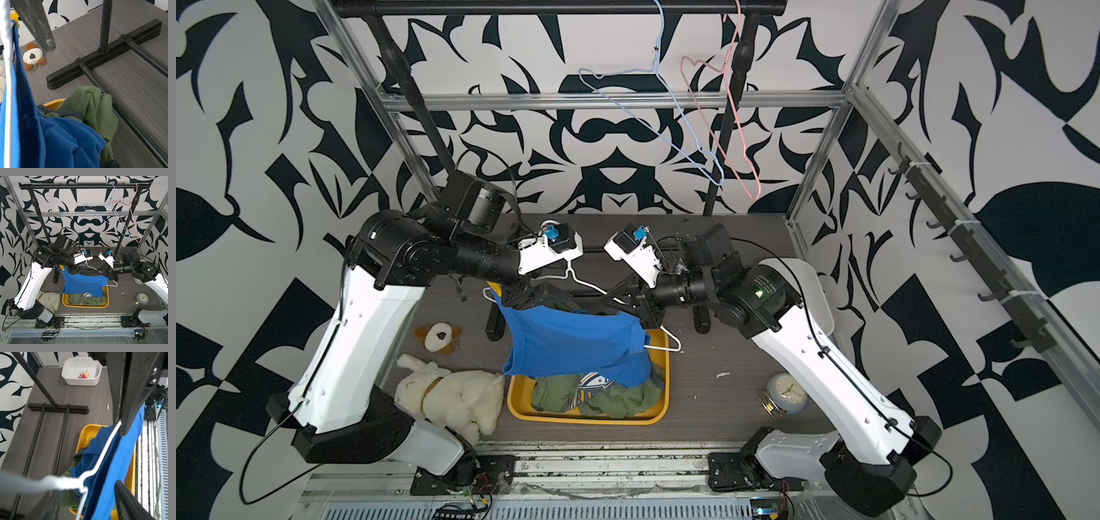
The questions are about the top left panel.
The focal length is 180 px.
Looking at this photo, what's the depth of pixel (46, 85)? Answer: ~57.8 cm.
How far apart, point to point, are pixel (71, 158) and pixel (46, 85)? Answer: ~32.7 cm.
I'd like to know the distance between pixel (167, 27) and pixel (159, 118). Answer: ~31.2 cm.
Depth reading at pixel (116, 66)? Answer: ~61.7 cm.
